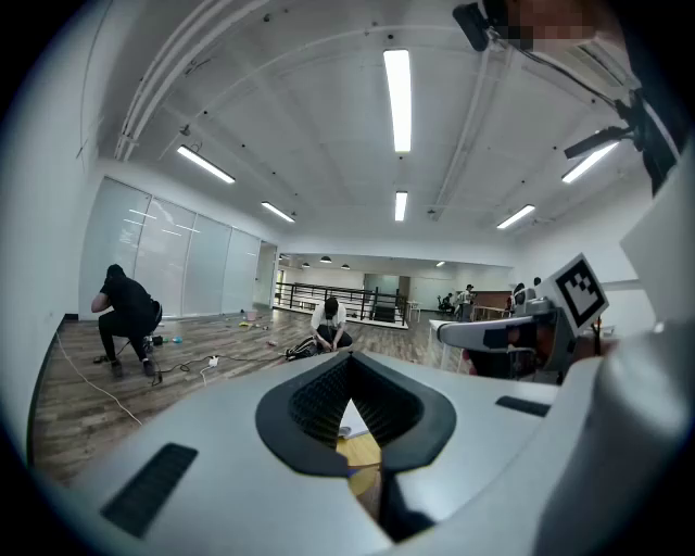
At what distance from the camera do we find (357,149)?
268.8 centimetres

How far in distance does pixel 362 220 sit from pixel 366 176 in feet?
5.963

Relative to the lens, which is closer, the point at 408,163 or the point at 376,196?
the point at 408,163

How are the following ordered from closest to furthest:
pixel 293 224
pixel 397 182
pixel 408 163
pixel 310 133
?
pixel 310 133 → pixel 408 163 → pixel 397 182 → pixel 293 224

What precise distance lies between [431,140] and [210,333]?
5.133m

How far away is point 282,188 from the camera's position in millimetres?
4030

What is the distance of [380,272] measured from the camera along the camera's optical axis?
5.762 m

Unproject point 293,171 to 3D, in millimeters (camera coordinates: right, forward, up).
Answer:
(-1311, 3401, 2484)

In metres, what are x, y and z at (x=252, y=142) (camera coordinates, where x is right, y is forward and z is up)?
(-1.915, 2.444, 2.640)

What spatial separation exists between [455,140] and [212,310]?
6.222 meters

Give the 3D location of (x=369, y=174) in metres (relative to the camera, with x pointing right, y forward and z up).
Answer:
(0.465, 3.348, 2.291)

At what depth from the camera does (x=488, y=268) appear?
4.945 metres

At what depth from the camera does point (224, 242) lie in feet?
11.664

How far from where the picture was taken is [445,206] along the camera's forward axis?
3707 mm

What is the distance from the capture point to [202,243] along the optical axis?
9.790ft

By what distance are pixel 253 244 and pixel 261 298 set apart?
1.958 metres

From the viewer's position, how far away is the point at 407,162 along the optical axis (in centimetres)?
279.8

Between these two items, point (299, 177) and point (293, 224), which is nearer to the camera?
point (299, 177)

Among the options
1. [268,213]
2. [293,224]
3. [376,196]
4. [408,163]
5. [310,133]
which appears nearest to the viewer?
[310,133]

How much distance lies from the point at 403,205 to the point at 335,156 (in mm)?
1732

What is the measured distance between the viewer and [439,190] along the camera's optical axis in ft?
11.146

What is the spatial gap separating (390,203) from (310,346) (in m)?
4.114

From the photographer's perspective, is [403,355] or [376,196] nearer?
[403,355]
